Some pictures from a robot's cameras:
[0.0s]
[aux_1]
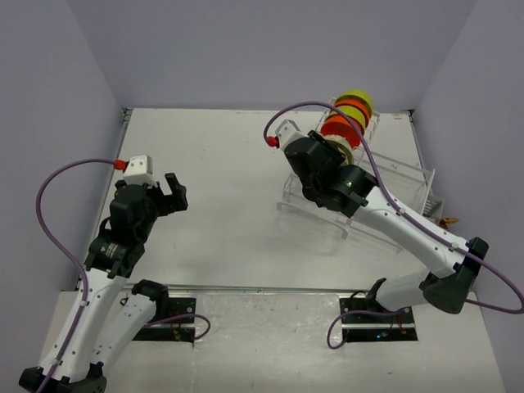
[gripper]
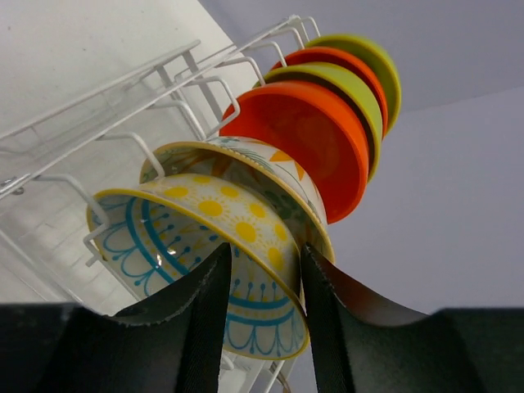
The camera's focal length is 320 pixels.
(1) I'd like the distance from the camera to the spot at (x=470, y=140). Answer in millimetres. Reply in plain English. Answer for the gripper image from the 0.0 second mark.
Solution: 598 millimeters, roughly.
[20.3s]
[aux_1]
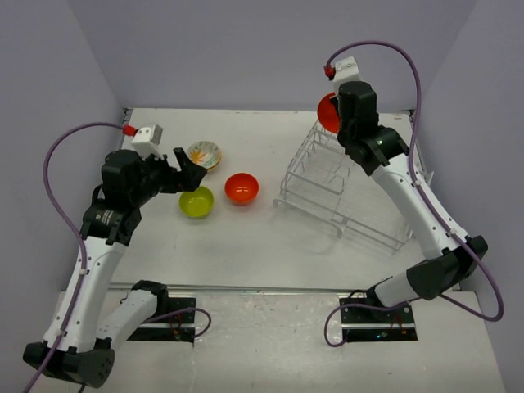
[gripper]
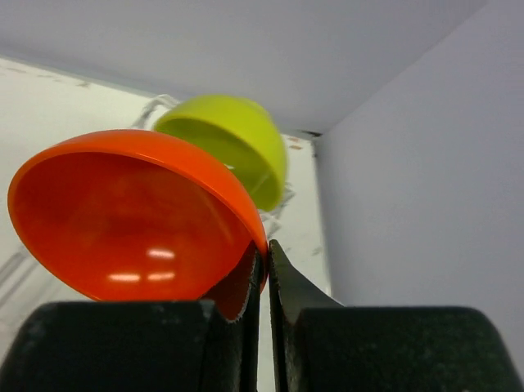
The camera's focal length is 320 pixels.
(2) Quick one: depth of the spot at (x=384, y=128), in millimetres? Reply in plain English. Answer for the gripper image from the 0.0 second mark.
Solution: Estimated at 261 millimeters.
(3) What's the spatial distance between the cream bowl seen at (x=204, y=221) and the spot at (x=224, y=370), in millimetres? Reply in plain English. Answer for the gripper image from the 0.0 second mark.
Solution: Estimated: 482 millimeters.
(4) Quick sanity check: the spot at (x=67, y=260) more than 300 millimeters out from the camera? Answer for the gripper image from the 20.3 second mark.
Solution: No
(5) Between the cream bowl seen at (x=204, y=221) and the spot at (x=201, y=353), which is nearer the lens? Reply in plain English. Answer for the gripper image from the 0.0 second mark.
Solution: The spot at (x=201, y=353) sits closer.
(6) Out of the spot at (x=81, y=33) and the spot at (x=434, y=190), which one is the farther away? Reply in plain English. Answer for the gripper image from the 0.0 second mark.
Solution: Farther: the spot at (x=434, y=190)
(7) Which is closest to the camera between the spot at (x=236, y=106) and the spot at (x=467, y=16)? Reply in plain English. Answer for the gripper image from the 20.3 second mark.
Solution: The spot at (x=236, y=106) is the nearer one.
